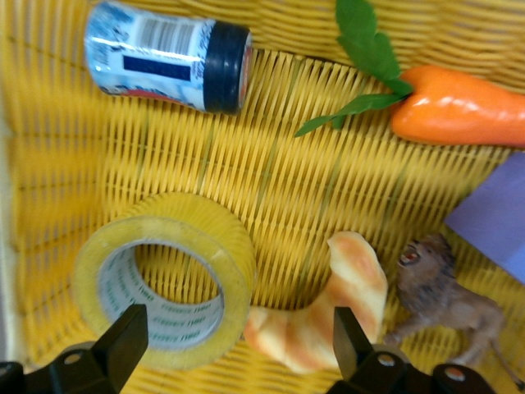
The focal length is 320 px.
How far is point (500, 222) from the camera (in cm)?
17.8
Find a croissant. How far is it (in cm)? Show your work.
Location: (294, 336)
Opposite edges: (275, 359), (379, 266)
Size in the image = sqrt((379 - 275)**2 + (359 - 266)**2) = 140 px
Physical size ~ 10.0 cm
Distance = focal length * physical size / size in the image = 320 * 10.0 / 140 = 22.9 cm
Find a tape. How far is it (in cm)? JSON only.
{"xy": [190, 334], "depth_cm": 21.7}
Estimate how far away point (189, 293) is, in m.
0.255
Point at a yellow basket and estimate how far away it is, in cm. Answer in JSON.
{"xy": [90, 152], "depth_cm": 21.8}
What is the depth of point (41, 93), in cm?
17.6
